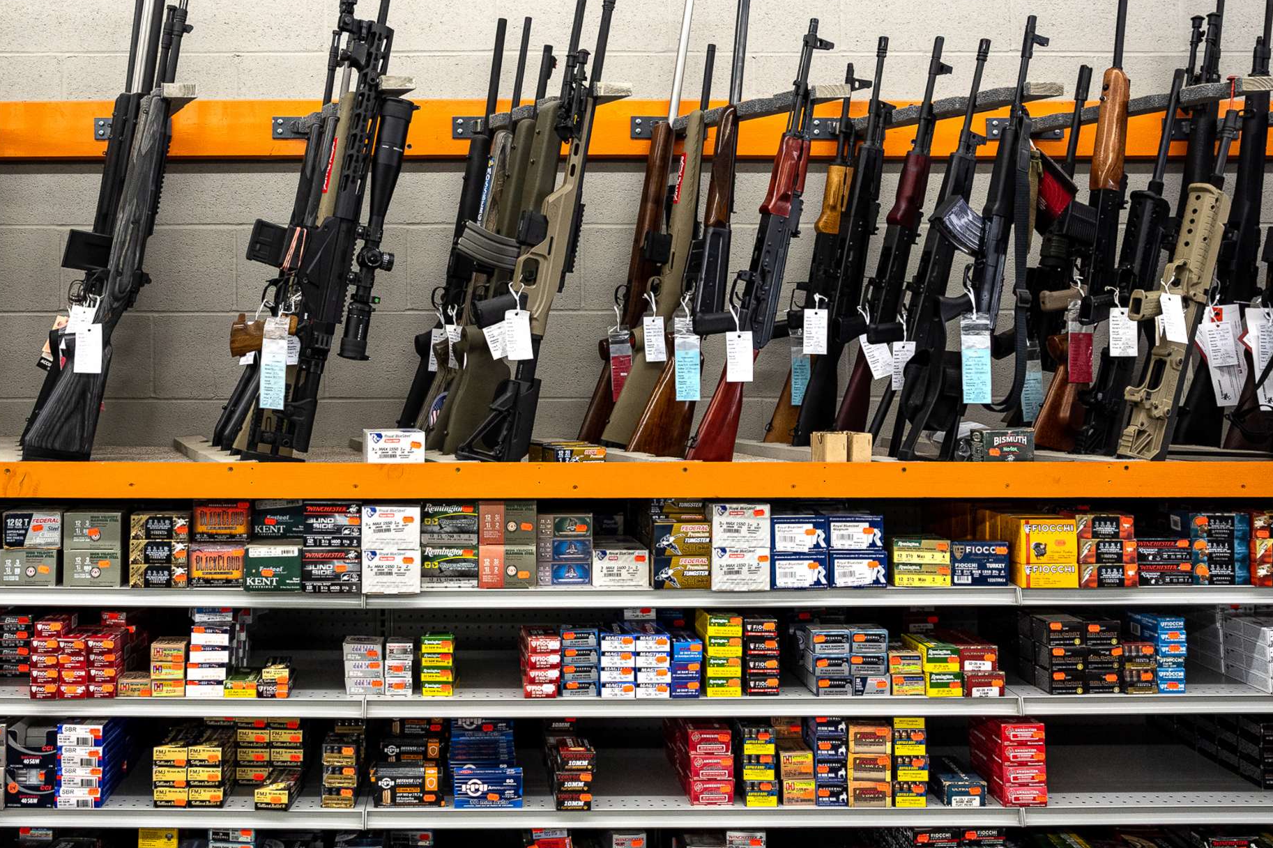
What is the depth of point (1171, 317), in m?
3.115
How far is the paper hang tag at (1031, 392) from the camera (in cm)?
332.6
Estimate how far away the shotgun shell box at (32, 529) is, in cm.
299.2
